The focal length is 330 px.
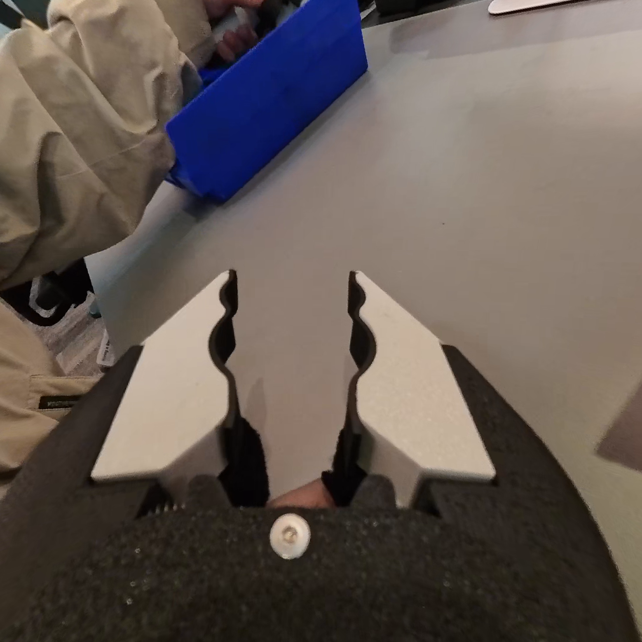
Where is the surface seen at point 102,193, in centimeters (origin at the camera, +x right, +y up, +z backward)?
(-23.6, 13.8, -33.2)

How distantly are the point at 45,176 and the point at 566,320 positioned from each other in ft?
1.426

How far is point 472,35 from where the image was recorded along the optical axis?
0.360 m

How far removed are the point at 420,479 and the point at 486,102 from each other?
12.87 inches

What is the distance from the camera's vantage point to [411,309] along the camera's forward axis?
201mm

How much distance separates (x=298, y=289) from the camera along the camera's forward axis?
250mm

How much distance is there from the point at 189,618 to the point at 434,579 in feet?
0.107

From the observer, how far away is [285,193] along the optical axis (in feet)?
1.112

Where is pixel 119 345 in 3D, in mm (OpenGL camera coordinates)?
(-196, -23, -308)

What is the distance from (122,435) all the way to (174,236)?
1.247ft

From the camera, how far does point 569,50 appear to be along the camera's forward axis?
275mm

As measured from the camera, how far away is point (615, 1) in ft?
0.933

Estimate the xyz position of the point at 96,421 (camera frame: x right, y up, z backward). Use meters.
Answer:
(-0.049, -0.021, -0.068)

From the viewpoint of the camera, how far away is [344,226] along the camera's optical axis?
269 millimetres

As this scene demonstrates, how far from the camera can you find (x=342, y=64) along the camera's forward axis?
1.305ft

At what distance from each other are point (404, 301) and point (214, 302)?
5.11 inches

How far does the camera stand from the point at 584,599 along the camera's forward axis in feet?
0.168
